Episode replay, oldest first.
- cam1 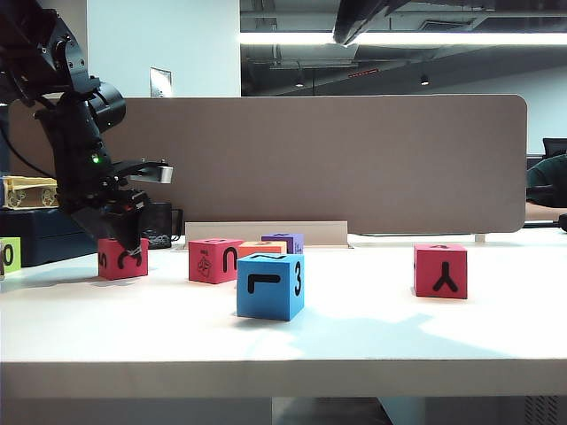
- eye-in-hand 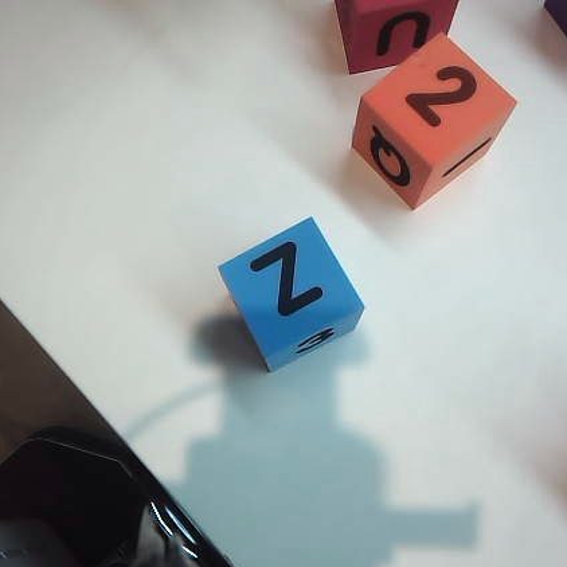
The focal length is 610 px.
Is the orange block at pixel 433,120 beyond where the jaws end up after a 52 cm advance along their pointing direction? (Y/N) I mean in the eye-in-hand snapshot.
N.
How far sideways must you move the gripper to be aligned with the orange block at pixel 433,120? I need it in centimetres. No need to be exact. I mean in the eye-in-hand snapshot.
Right 10 cm.
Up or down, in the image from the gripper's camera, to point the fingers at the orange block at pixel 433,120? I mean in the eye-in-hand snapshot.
Up.
